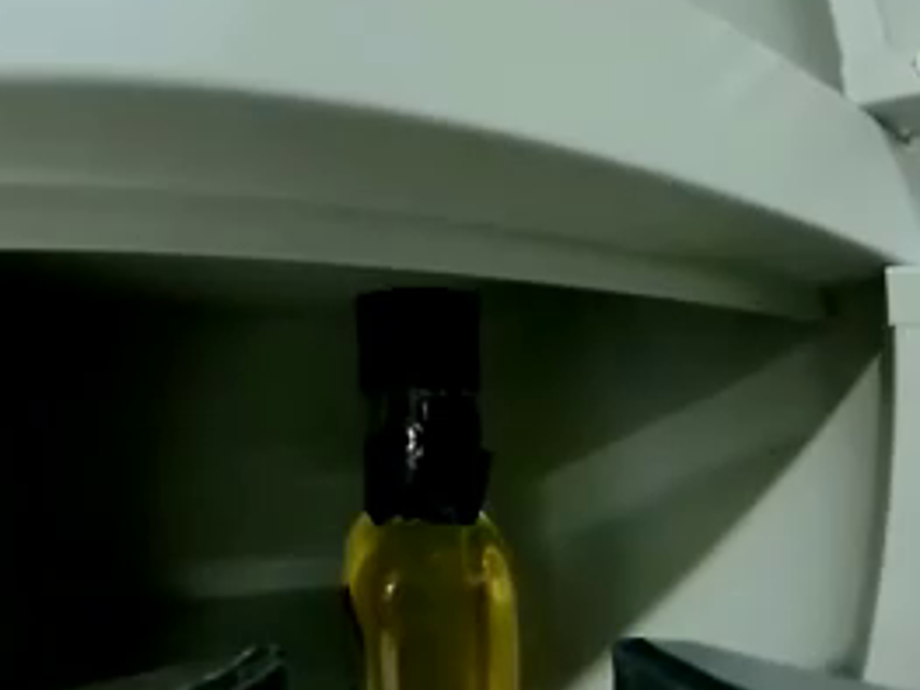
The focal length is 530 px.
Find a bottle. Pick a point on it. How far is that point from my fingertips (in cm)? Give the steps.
Where the fingertips would meet: at (487, 638), depth ≈ 11.0 cm
Bottle: at (428, 565), depth ≈ 12.5 cm
Forward = object depth − fingertip depth = 12.5 − 11.0 = 1.5 cm
Right of the fingertips ≈ -1.3 cm
Down from the fingertips ≈ -1.2 cm
Total distance = √(forward² + right² + down²) = √(1.5² + (-1.3)² + (-1.2)²) = 2.3 cm
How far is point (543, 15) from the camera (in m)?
0.05
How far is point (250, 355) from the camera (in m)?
0.41
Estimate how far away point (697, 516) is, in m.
0.16
